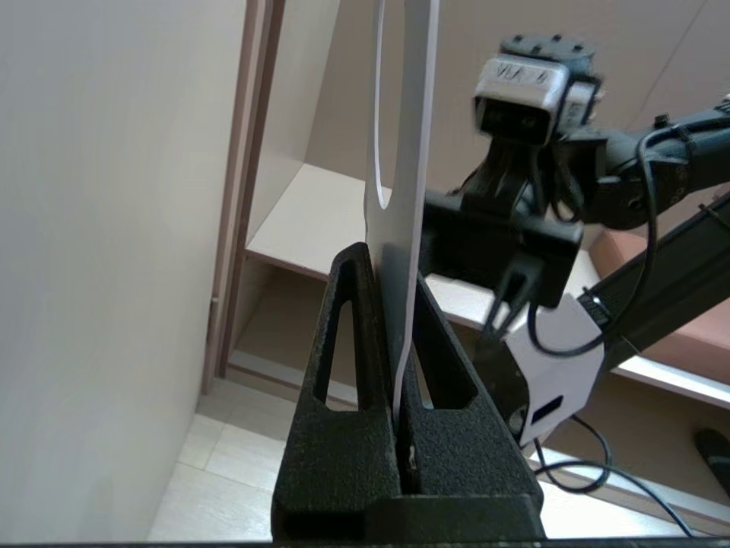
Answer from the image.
Which is at a greater distance from the camera, the point at 728,151 or the point at 74,492?
A. the point at 74,492
B. the point at 728,151
A
Where along the depth axis is the point at 1,512, counting from the camera?
A. 34.2 centimetres
B. 170.9 centimetres
C. 100.0 centimetres
D. 58.5 centimetres
A
Tell me the distance from the viewpoint to the point at 461,59.
A. 161.7 centimetres
B. 107.4 centimetres
B
What's the depth to the point at 131,398?
A. 30.3 centimetres
B. 59.8 centimetres
B
